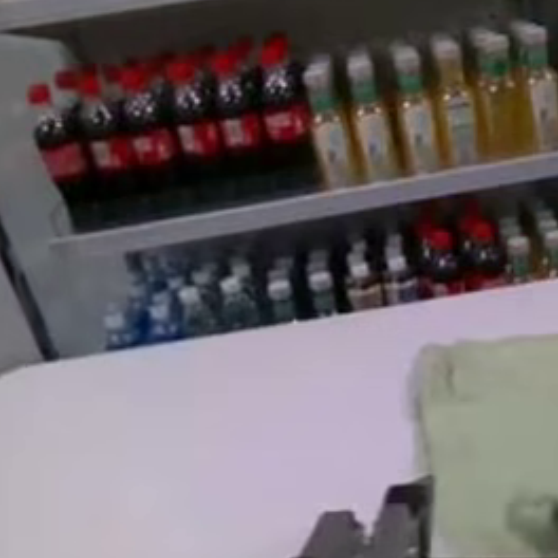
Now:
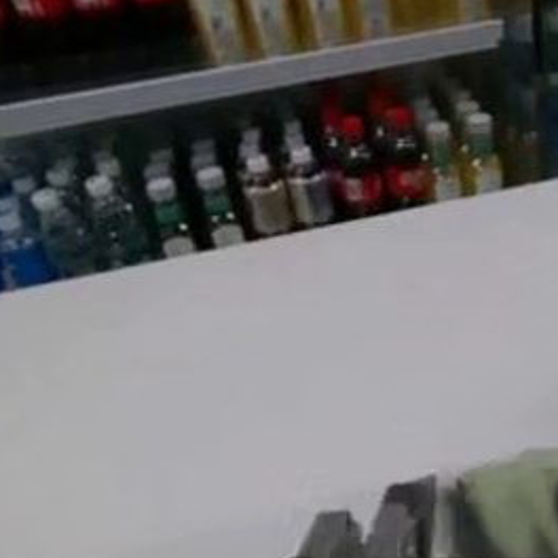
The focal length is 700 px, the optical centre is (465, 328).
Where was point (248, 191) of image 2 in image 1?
[350, 292]
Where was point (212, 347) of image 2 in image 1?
[250, 389]
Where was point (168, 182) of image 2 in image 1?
[285, 284]
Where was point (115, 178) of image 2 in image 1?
[244, 279]
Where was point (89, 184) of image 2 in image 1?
[223, 284]
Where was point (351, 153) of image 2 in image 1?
[440, 262]
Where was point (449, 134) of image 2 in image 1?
[528, 247]
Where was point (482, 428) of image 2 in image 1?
[409, 447]
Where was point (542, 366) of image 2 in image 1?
[466, 411]
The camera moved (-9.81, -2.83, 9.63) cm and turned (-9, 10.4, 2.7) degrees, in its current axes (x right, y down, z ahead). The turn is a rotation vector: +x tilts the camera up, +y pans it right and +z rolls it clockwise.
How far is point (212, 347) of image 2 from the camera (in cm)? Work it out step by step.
Match in image 1: (250, 389)
Lens distortion: small
Corrected for the turn = (250, 389) rotated by (9, -10.4, -2.7) degrees = (102, 293)
Disparity in x = 102 - 212 = -110 px
Pixels from centre = 102 - 465 = -363 px
Depth = (focal length * move right - pixels from centre * move ahead) / disparity = (700 * (-9.81) - (-363) * 9.63) / (-110) = (-6867 - (-3495.69)) / (-110) = -3371.31 / (-110) = 30.6 cm
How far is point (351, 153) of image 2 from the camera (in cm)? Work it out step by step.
Match in image 1: (440, 262)
Lens distortion: small
Corrected for the turn = (440, 262) rotated by (9, -10.4, -2.7) degrees = (302, 150)
Disparity in x = 302 - 351 = -49 px
Pixels from centre = 302 - 465 = -163 px
Depth = (focal length * move right - pixels from centre * move ahead) / disparity = (700 * (-9.81) - (-163) * 9.63) / (-49) = (-6867 - (-1569.69)) / (-49) = -5297.31 / (-49) = 108.1 cm
